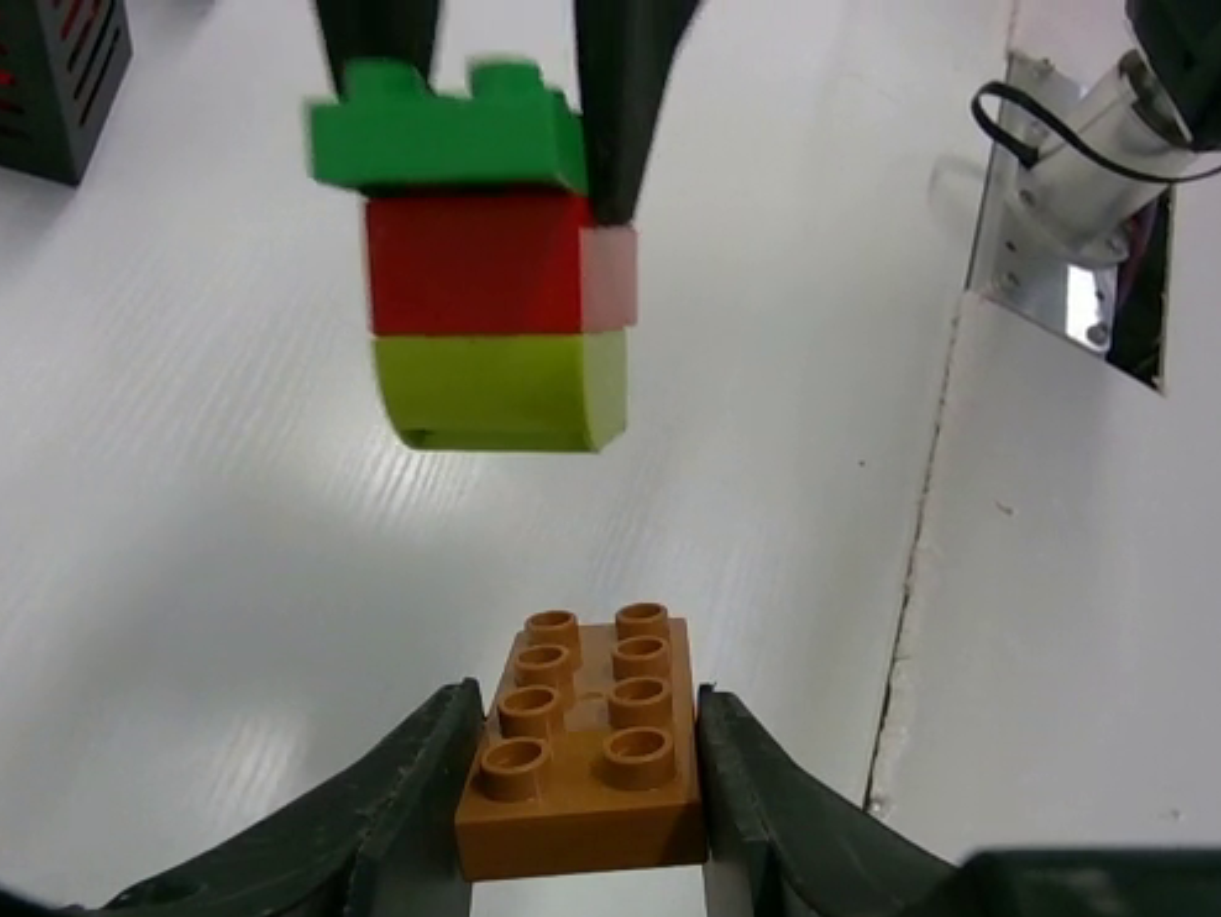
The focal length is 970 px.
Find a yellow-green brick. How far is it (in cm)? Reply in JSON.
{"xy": [527, 394], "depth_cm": 14.1}
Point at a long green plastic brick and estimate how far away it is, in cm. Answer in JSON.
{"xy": [394, 134], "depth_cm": 11.8}
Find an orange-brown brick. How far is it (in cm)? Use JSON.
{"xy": [587, 779], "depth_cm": 12.5}
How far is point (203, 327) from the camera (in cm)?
36.8
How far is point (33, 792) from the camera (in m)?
0.299
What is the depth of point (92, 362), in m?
0.349
